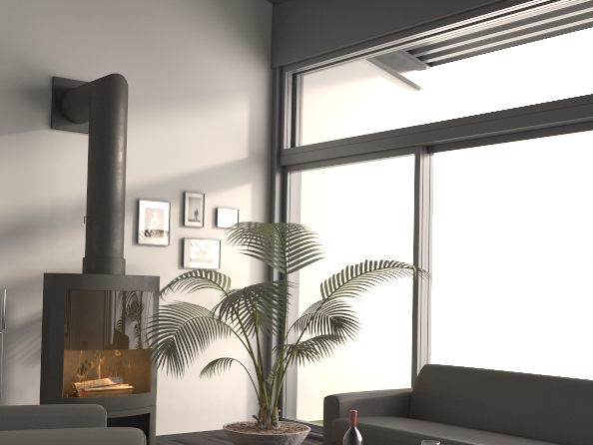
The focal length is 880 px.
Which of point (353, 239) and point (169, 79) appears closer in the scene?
point (169, 79)

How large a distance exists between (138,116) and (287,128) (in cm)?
137

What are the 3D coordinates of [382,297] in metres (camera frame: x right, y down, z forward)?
(0.82, 0.72, 8.45)

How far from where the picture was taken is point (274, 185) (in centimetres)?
761

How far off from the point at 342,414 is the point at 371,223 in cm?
339

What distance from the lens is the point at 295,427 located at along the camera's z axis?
20.4 ft

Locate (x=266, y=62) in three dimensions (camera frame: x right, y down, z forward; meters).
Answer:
(-0.27, -1.38, 7.68)

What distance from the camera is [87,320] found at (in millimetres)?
5729

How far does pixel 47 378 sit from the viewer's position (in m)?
5.67

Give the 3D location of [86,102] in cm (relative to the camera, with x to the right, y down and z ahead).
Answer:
(-146, -83, 611)

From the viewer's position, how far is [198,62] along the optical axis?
7.23 m

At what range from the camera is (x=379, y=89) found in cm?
855

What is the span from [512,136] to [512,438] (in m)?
2.12

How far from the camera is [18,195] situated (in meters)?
6.20

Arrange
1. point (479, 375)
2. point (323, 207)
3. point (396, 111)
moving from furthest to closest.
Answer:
point (396, 111)
point (323, 207)
point (479, 375)

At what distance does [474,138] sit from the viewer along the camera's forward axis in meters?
6.10

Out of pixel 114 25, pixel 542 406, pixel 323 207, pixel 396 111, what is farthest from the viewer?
pixel 396 111

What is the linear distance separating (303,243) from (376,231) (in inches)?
87.7

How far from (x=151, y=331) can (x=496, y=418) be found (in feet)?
7.29

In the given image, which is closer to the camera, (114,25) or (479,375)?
(479,375)

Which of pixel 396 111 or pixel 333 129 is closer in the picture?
pixel 333 129

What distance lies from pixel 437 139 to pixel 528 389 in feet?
6.52

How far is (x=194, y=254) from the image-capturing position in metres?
7.10
